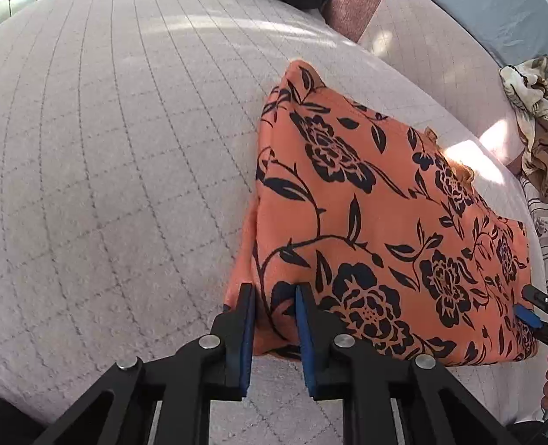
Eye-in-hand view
The range from the camera to the point at (469, 129) is 56.3 cm.
Comparing the point at (416, 117) with the point at (174, 378), the nearer to the camera is the point at (174, 378).
Taking the point at (104, 291) as the reference, the point at (239, 235) is farther away by 4.6 cm.
The direct distance between the point at (239, 235) and the point at (102, 79) works out to 18.4 cm.
In this photo, of the point at (53, 210) and the point at (102, 79), the one closer to the camera is the point at (53, 210).
